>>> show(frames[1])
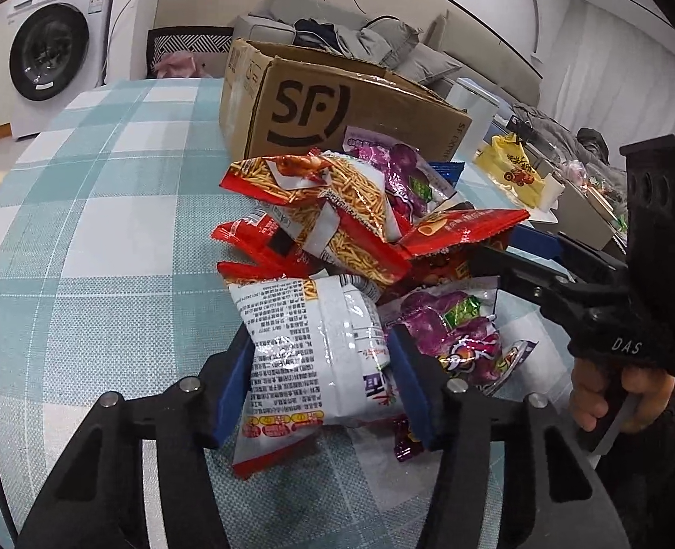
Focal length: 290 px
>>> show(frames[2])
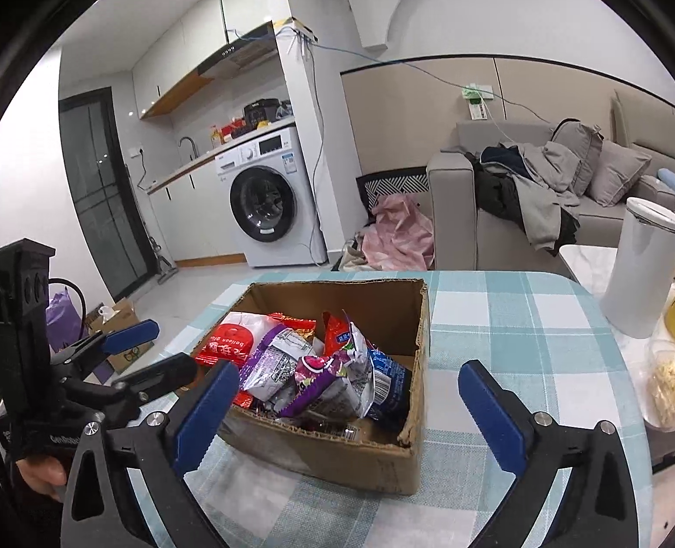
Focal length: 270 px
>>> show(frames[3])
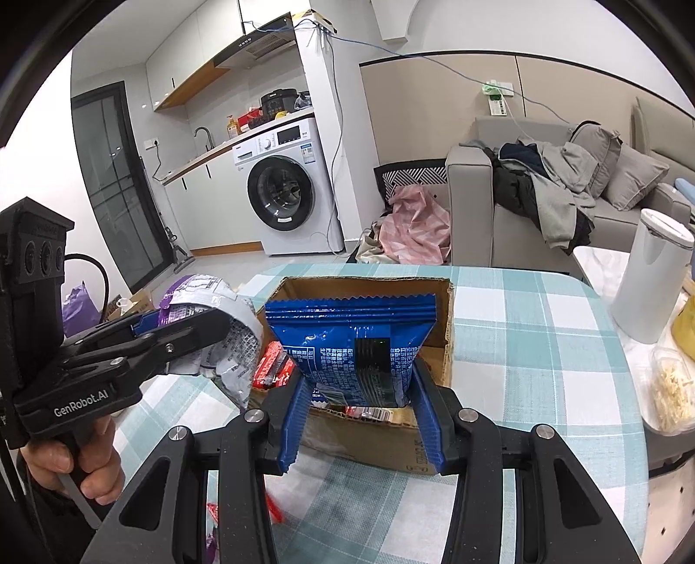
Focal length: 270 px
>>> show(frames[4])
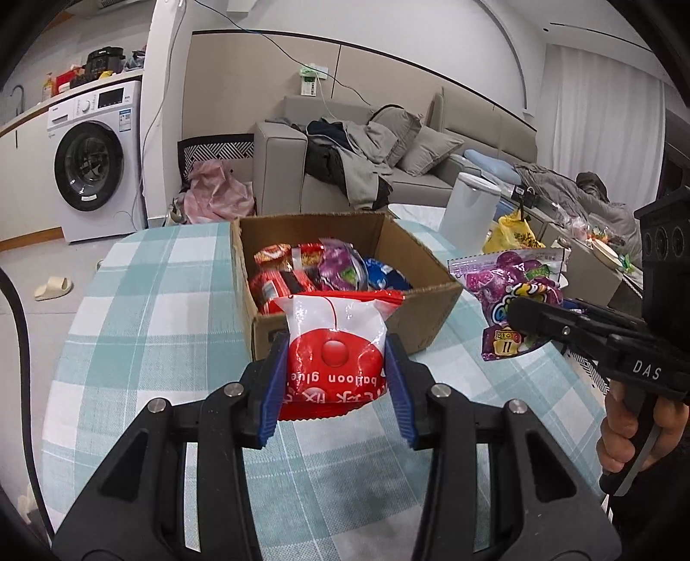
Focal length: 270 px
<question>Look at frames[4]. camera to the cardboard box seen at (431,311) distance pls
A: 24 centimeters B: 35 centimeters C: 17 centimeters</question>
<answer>A: 24 centimeters</answer>
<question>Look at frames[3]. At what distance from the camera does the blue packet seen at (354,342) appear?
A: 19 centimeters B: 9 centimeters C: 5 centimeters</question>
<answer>B: 9 centimeters</answer>
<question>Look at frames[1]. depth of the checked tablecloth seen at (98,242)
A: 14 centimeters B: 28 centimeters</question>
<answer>A: 14 centimeters</answer>
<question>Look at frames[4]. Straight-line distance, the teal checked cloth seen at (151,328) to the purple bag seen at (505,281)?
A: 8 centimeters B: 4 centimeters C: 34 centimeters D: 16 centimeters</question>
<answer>C: 34 centimeters</answer>
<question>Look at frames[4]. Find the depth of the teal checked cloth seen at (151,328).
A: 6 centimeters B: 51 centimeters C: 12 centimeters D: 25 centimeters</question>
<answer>D: 25 centimeters</answer>
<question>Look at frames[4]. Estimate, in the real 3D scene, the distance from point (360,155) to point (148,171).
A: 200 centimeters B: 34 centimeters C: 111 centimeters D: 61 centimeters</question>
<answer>C: 111 centimeters</answer>
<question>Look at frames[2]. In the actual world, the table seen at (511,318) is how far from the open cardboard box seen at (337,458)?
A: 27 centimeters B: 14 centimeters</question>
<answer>A: 27 centimeters</answer>
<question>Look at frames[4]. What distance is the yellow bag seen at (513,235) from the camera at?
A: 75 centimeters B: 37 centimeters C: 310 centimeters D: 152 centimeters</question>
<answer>A: 75 centimeters</answer>
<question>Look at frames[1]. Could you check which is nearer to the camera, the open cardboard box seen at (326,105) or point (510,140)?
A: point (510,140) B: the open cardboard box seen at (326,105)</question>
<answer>B: the open cardboard box seen at (326,105)</answer>
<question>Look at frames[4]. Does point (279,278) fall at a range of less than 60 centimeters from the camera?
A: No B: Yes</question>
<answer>B: Yes</answer>
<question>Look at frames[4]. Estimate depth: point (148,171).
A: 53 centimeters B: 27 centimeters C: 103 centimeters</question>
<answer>C: 103 centimeters</answer>
